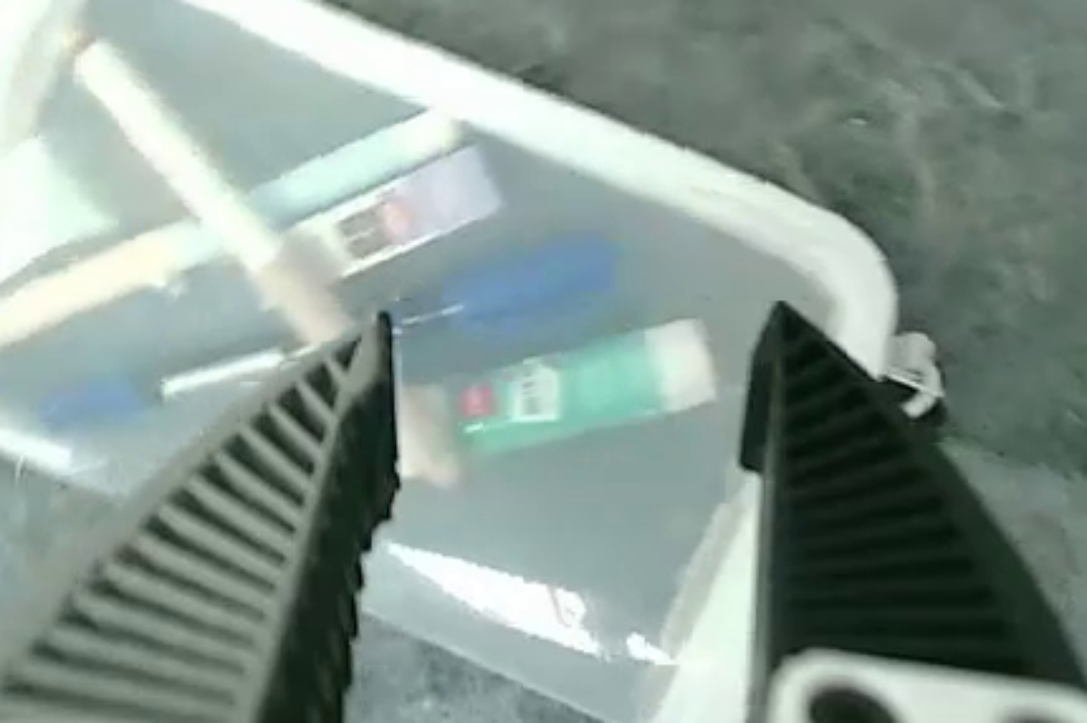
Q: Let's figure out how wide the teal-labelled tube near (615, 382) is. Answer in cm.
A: 1.9 centimeters
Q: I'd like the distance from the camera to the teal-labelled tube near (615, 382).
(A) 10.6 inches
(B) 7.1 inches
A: A
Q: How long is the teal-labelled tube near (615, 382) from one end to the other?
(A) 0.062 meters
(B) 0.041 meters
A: A
